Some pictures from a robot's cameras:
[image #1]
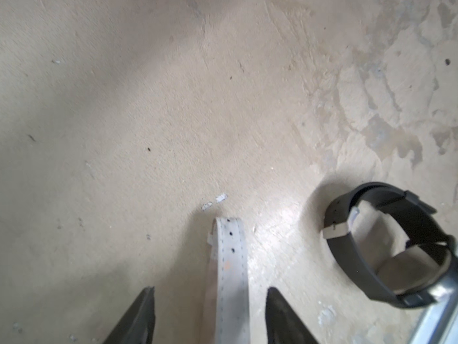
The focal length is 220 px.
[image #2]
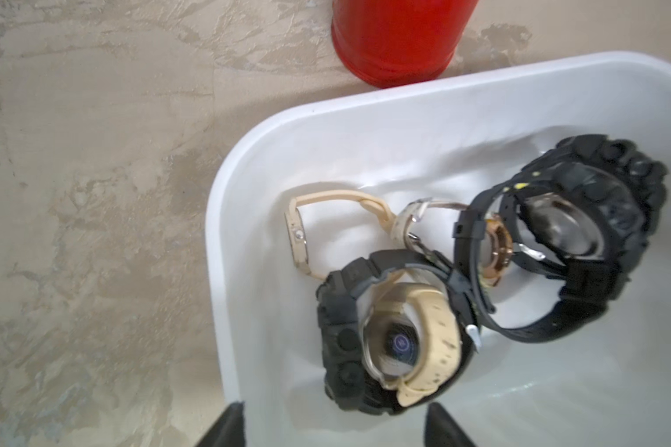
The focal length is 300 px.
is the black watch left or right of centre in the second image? right
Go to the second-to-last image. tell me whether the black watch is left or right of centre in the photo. right
